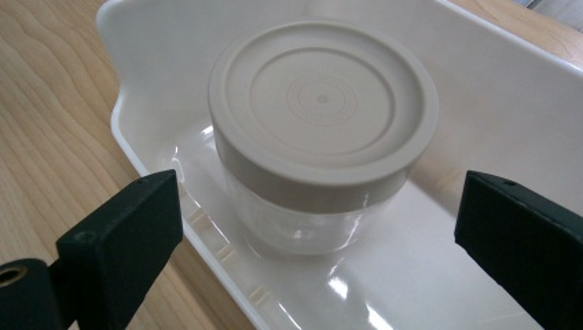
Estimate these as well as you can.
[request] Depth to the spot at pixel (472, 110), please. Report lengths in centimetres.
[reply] 14.8 centimetres, roughly.
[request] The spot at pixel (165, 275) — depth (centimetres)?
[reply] Around 15.2 centimetres.
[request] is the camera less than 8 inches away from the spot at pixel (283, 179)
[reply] Yes.
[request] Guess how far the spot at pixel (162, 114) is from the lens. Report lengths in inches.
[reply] 6.8 inches, roughly.
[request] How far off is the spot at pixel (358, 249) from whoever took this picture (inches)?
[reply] Estimated at 6.4 inches.
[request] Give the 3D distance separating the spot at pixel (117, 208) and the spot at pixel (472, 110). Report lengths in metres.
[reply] Around 0.157 metres.
